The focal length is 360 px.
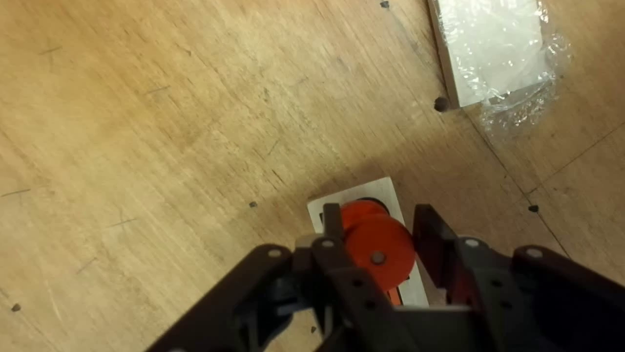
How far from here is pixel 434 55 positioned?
21.8cm

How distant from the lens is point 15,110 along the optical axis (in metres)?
0.22

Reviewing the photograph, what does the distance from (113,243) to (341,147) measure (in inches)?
6.21

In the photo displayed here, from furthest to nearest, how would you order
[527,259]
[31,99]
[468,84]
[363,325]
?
[31,99], [468,84], [527,259], [363,325]

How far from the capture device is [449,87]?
0.702ft

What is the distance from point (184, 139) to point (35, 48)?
102mm

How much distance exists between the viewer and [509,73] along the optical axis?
194 millimetres

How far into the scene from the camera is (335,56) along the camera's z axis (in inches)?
8.57

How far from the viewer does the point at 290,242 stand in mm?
230

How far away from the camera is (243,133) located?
0.730ft

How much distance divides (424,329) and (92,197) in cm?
21.8

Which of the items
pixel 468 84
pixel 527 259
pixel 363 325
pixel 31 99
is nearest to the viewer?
pixel 363 325

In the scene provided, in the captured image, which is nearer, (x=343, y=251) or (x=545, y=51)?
(x=343, y=251)

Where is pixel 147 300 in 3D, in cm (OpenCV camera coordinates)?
(-10.9, 8.0, 23.4)

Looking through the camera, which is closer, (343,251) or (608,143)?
(343,251)

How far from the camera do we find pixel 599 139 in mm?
225

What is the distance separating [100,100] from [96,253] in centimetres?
9.6

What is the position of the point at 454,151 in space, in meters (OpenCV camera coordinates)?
(0.088, -0.017, 0.225)

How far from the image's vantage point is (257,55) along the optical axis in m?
0.22

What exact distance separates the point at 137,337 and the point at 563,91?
314 millimetres

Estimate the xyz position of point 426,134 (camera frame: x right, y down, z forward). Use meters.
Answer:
(0.070, -0.027, 0.224)

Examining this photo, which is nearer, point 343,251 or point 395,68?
point 343,251

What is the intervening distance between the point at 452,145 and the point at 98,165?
8.72 inches
